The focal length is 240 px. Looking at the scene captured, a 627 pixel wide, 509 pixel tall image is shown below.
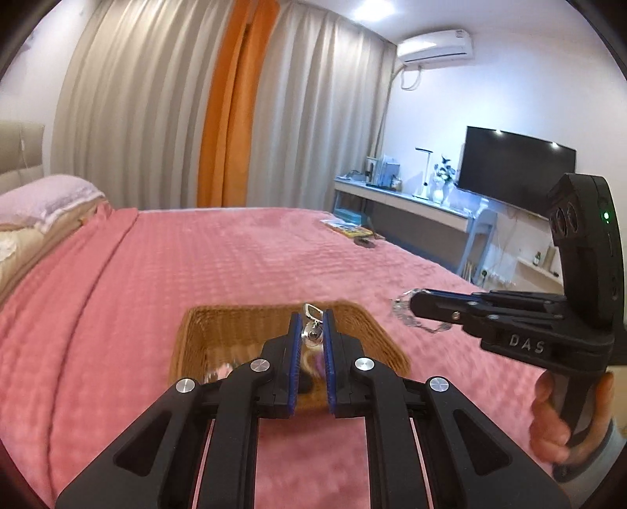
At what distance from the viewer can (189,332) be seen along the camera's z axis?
0.282 m

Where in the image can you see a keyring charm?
(312,333)

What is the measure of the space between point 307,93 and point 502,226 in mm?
1976

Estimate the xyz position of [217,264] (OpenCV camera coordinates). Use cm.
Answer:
(-25.3, 1.6, 60.4)

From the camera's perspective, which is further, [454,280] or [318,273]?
[454,280]

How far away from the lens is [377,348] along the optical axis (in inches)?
12.90

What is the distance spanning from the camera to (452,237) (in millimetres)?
1602

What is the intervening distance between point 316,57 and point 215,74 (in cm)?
96.4

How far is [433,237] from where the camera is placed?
69.37 inches

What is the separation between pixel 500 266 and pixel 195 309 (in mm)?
1910

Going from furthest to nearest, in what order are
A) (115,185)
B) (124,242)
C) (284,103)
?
(284,103) → (115,185) → (124,242)

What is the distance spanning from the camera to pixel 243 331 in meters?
0.350

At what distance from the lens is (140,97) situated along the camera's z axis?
1.129m

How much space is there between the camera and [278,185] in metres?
2.040

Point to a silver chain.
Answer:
(408,313)

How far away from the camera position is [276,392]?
0.228ft

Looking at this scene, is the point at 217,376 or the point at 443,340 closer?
the point at 217,376

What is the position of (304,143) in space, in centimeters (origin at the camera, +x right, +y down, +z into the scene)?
(-7.8, -103.7, 200.0)

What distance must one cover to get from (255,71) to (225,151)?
0.768m
